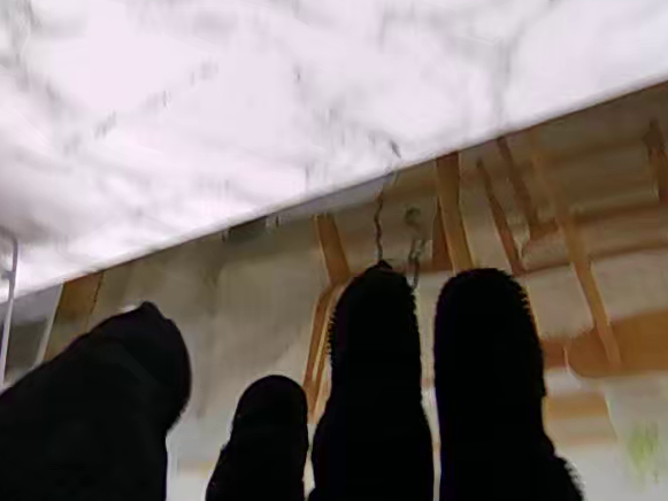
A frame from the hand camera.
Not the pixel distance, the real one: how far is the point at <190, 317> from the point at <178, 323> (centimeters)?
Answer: 1.6 cm.
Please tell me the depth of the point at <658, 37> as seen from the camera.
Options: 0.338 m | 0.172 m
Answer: 0.338 m
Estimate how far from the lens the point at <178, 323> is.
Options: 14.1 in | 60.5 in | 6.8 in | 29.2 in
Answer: 29.2 in
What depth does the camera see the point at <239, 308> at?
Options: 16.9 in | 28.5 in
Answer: 28.5 in
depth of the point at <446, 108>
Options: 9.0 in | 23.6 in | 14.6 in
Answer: 14.6 in
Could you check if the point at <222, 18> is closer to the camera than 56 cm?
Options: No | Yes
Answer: Yes
